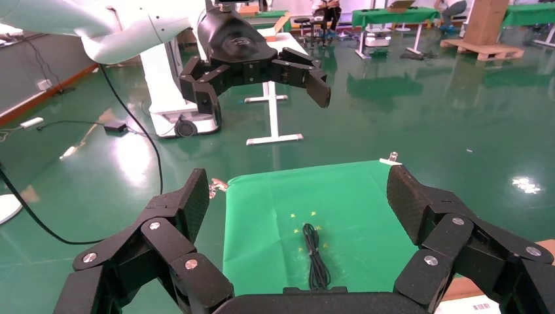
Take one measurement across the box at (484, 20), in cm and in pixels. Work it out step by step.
Actual span ≈ 27.5 cm
Edges: (470, 16), (500, 25)
Span in pixels = sqrt((500 - 470)^2 + (25 - 16)^2) = 31 px
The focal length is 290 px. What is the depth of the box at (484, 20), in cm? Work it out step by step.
Depth = focal length * actual span / span in pixels = 290 * 27.5 / 31 = 257.3 cm
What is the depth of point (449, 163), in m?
1.07
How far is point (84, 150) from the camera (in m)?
1.38
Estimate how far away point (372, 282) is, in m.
0.63
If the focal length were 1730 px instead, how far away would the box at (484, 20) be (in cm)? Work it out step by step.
Depth = focal length * actual span / span in pixels = 1730 * 27.5 / 31 = 1534.7 cm
